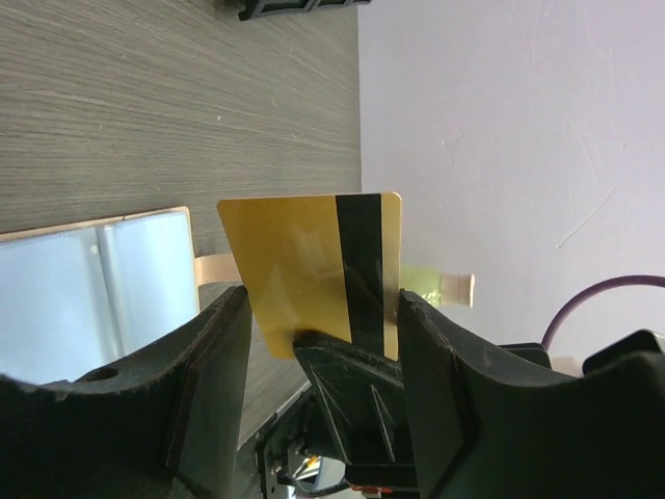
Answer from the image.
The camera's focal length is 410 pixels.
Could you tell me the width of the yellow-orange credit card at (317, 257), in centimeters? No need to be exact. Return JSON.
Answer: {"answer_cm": 5}
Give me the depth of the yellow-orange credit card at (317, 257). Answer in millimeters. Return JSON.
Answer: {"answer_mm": 138}
